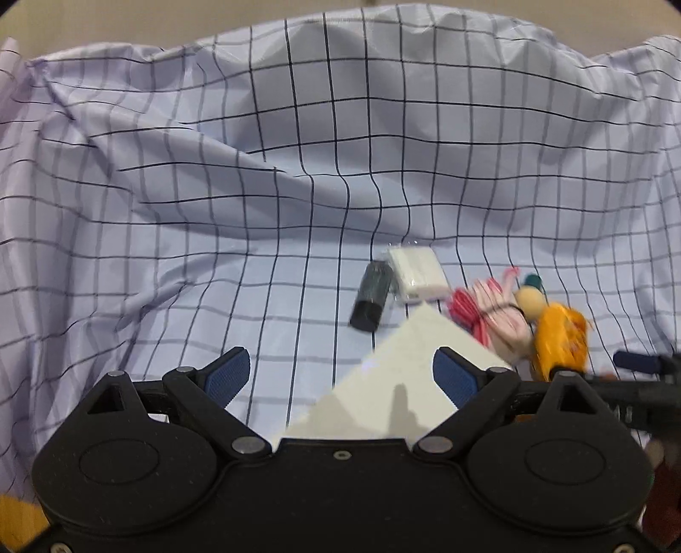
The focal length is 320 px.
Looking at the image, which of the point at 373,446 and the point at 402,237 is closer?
the point at 373,446

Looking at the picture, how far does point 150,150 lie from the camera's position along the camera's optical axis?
0.245m

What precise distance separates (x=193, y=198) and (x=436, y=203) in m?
0.259

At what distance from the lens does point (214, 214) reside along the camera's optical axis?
12.03 inches

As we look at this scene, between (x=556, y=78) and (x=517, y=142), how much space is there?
93 mm

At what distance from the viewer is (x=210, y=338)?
27.3 centimetres

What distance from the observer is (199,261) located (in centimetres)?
32.0

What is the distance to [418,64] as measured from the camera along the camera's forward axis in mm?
242

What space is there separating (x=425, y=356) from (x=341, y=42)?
270 mm

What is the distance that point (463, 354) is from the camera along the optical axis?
0.724 ft

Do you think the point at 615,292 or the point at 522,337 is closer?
the point at 522,337

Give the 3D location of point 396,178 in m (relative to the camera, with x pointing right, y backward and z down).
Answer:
(0.055, -0.318, -0.103)

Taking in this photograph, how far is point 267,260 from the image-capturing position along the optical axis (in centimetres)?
34.2

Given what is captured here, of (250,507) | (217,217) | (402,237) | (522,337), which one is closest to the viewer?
(250,507)

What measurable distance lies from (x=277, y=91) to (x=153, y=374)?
276 millimetres

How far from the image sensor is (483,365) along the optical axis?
21.5 centimetres

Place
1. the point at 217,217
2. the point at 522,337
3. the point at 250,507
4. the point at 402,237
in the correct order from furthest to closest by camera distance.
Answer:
1. the point at 402,237
2. the point at 217,217
3. the point at 522,337
4. the point at 250,507

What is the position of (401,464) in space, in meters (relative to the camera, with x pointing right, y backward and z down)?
(0.011, -0.054, 0.037)

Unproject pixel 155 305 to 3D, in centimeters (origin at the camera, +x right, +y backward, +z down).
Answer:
(-19.5, -28.8, 2.9)

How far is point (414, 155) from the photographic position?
30.0cm

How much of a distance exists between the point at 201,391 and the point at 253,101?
0.835 ft

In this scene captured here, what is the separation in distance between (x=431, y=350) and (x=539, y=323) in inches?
3.93

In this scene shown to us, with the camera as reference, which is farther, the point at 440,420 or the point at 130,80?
the point at 130,80
